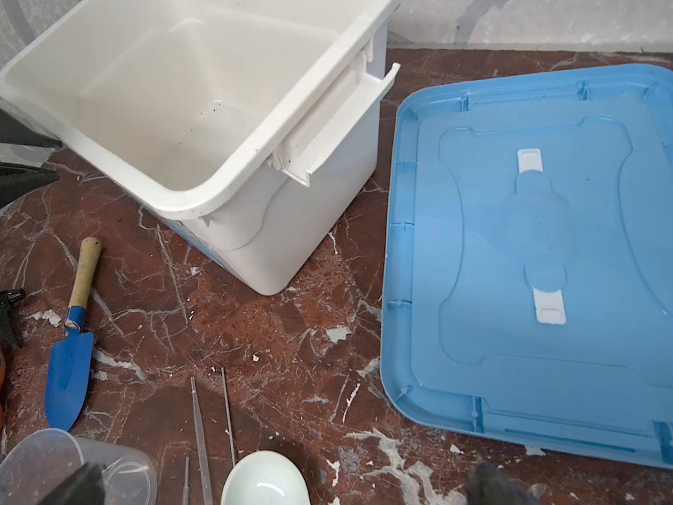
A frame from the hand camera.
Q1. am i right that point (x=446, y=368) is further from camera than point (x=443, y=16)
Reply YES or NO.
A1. NO

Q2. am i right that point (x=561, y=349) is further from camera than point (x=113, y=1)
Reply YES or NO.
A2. NO

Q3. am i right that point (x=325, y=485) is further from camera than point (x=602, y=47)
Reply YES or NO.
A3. NO

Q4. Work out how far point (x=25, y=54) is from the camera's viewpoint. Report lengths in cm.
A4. 31.2

